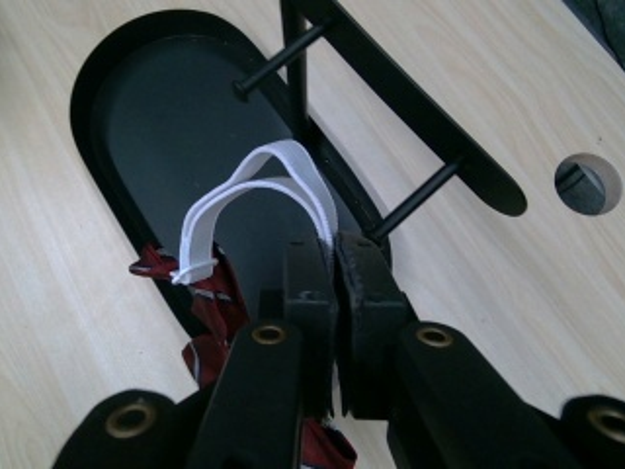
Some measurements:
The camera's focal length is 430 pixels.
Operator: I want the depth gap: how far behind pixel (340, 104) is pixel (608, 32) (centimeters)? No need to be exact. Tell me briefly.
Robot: About 94cm further away.
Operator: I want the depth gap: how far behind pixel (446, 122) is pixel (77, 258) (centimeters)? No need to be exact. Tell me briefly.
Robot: About 18cm further away.
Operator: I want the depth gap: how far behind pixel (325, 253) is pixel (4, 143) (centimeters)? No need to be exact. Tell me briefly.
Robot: About 22cm further away.
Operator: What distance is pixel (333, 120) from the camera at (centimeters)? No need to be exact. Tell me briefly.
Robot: Maybe 34cm.
